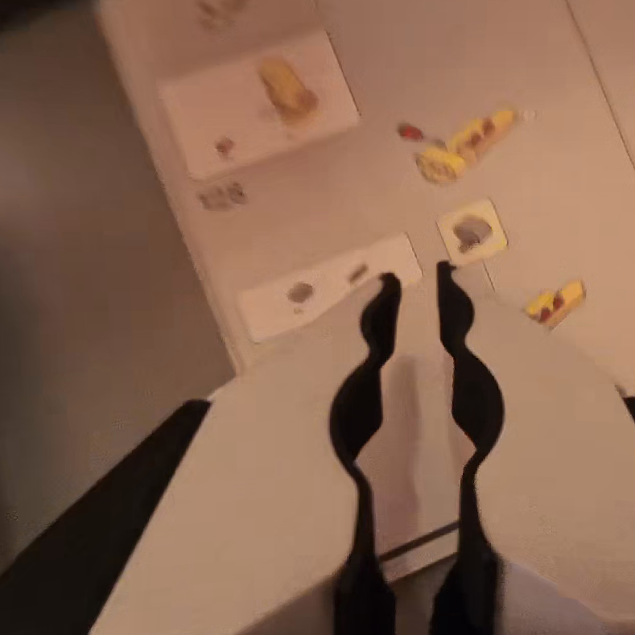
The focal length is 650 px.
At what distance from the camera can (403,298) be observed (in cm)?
19.6

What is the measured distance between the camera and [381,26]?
0.671 ft

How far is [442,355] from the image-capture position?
0.632 ft

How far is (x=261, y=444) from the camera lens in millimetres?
89

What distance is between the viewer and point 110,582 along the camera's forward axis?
7.3 cm
